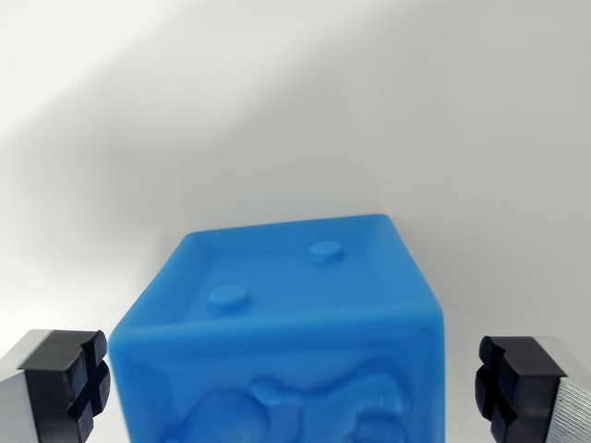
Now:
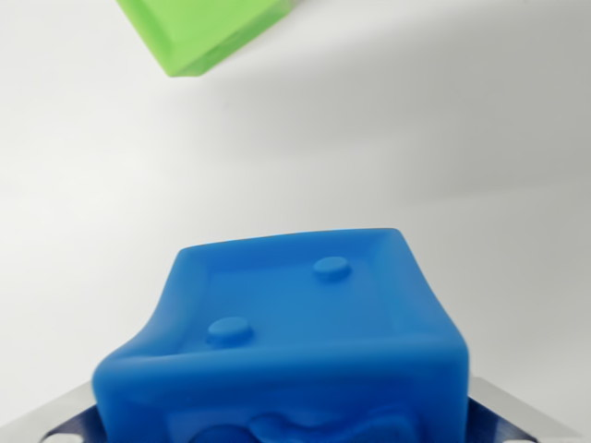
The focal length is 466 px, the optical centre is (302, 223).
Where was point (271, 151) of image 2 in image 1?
[41, 55]
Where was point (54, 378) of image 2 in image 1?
out of view
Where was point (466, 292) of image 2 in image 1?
[546, 224]
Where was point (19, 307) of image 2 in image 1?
out of view
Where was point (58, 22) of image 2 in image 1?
out of view
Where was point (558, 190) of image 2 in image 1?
out of view
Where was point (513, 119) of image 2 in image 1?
out of view
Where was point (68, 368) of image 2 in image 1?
out of view
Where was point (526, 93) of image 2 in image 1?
out of view
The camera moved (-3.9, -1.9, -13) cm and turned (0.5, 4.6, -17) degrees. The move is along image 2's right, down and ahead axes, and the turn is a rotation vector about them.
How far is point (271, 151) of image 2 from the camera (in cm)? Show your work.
Match in image 1: (41, 55)
Lens distortion: small
Without the rotation = (41, 55) rotated by (-0.5, -4.6, 17) degrees = (55, -25)
Parallax in x = 55 − 271 = -216 px
Pixels from centre = 55 − 302 = -247 px
Depth = (focal length × move right − pixels from centre × move ahead) ÷ parallax = (466 × (-3.9) − (-247) × (-13)) ÷ (-216) = (-1817.4 − 3211) ÷ (-216) = -5028.4 ÷ (-216) = 23.3 cm
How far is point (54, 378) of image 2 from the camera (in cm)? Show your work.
Match in image 1: out of view, so can't triangulate
Depth ≈ 27.3 cm
